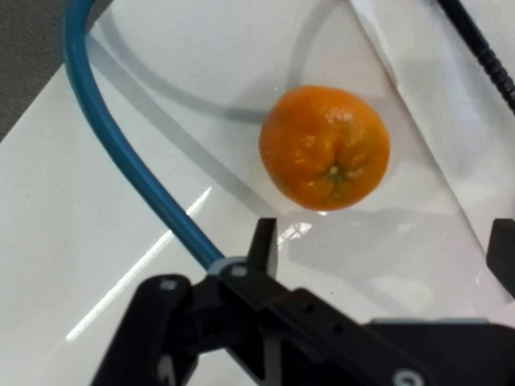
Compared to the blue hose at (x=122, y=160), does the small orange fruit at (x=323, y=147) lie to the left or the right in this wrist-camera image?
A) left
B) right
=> B
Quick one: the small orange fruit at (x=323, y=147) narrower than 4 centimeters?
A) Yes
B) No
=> B
